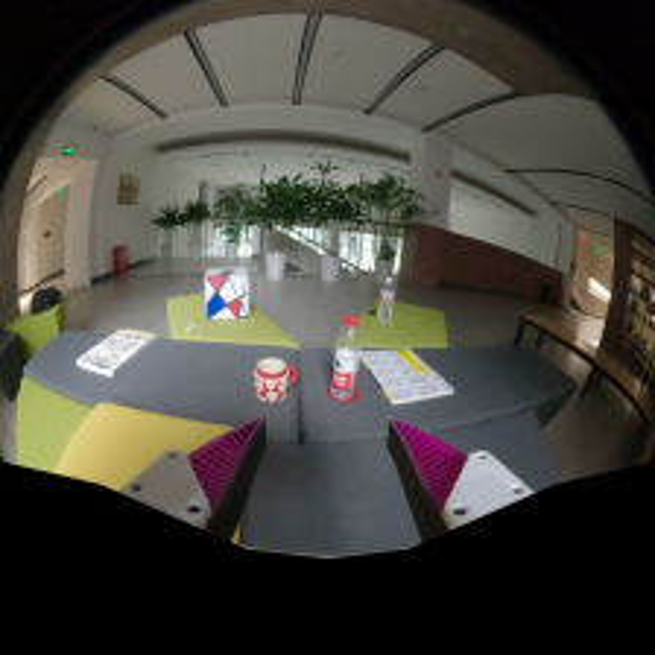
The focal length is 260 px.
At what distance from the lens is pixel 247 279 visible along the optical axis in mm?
1130

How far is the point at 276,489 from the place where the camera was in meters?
0.40

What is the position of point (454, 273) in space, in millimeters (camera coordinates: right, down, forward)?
(2733, -1151, 4963)

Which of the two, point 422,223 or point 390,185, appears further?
point 422,223

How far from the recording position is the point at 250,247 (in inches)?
237.59

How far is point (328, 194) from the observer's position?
12.083 feet

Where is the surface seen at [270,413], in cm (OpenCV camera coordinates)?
(-14.3, 21.6, 60.1)

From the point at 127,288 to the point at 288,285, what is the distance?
2.65 meters

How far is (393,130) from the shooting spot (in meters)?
3.71

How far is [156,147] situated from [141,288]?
13.911 ft

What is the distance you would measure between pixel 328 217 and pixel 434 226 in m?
2.05

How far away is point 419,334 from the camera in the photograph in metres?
1.22

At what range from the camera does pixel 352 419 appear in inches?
24.26

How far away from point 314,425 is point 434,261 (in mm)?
4731

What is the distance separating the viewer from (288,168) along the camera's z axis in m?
6.60

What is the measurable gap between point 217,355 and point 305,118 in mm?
4750

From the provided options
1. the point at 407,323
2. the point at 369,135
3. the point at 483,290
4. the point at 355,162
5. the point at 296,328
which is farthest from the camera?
the point at 355,162

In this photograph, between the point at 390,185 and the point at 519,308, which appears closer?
the point at 390,185

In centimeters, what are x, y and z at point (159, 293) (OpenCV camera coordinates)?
(-229.4, -44.7, 291.2)

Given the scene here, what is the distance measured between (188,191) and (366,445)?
8.74 m

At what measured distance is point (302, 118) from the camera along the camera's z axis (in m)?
3.51

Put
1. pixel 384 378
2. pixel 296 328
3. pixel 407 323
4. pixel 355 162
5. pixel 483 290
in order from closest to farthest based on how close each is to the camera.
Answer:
1. pixel 384 378
2. pixel 407 323
3. pixel 296 328
4. pixel 483 290
5. pixel 355 162

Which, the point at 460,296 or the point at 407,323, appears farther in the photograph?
the point at 460,296
